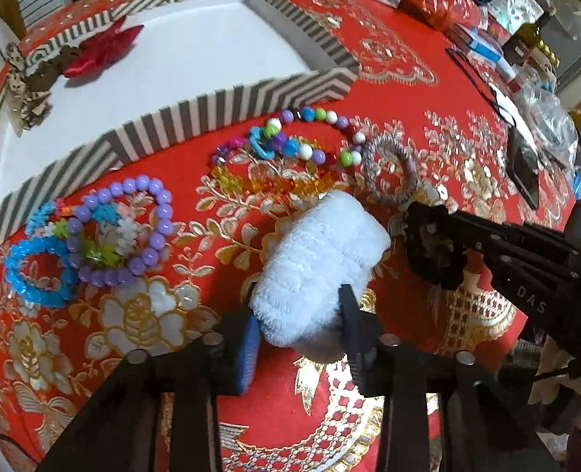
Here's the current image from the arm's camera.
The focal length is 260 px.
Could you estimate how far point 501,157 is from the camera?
Point 501,157 lies at roughly 242 millimetres from the camera.
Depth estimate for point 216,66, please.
Point 216,66 is at a depth of 177 millimetres.
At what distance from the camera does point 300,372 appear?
Measured from the camera, point 300,372 is 125 millimetres away.
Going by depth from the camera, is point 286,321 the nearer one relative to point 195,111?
yes
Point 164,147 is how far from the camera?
Along the camera's viewing axis, point 164,147 is 144 millimetres out.
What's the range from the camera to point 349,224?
In this image, the depth of point 349,224 is roughly 117 millimetres.
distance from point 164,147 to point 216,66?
Measured point to point, point 164,147 and point 216,66 are 95 millimetres apart.
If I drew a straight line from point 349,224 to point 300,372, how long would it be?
In the real scene, point 349,224 and point 300,372 are separated by 83 millimetres, point to point.
